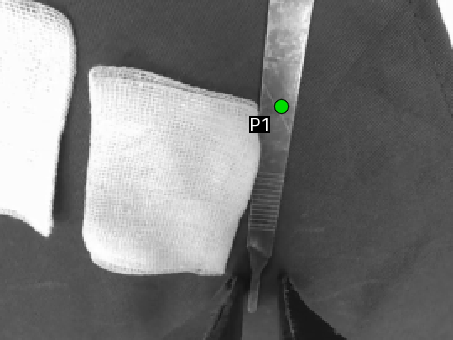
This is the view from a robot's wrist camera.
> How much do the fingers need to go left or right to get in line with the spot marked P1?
0.008 meters to the right
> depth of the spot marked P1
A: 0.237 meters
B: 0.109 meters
B: 0.109 meters
